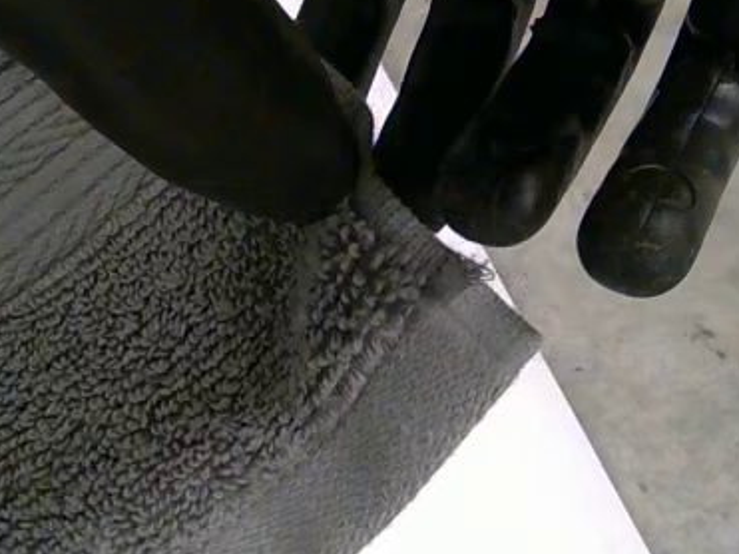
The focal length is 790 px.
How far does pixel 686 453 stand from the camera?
21.11 inches

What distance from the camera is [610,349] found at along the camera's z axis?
0.550 metres

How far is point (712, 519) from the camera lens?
535 millimetres

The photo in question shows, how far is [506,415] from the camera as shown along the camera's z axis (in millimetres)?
474

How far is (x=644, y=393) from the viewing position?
0.543m

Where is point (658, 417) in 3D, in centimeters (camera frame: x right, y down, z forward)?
(20.3, 9.9, 54.1)

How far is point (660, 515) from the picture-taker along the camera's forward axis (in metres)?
0.549

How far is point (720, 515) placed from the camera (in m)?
0.532

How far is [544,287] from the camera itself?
0.564 meters

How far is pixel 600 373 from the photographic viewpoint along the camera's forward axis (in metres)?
0.555
